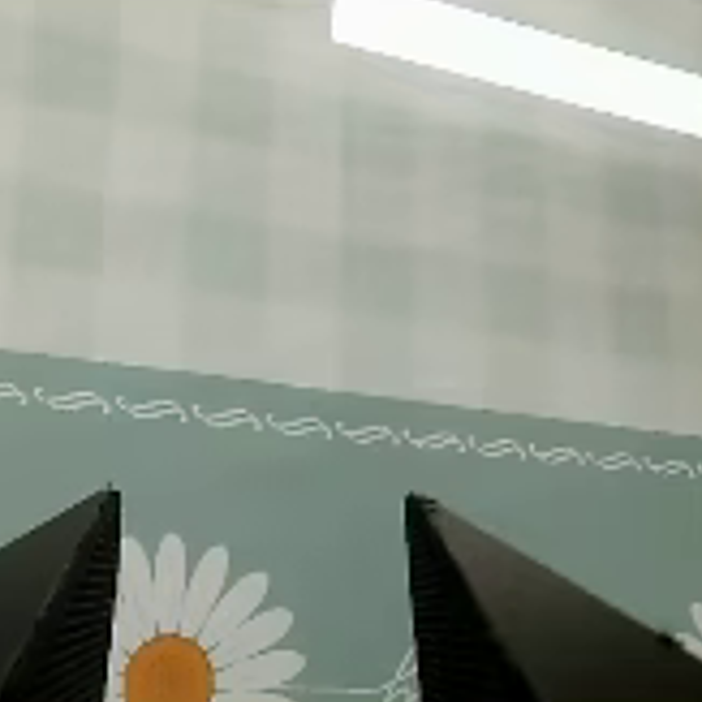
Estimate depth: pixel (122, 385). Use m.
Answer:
About 0.443 m
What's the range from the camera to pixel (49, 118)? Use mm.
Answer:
About 462 mm
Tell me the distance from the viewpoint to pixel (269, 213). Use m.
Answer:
About 0.497 m
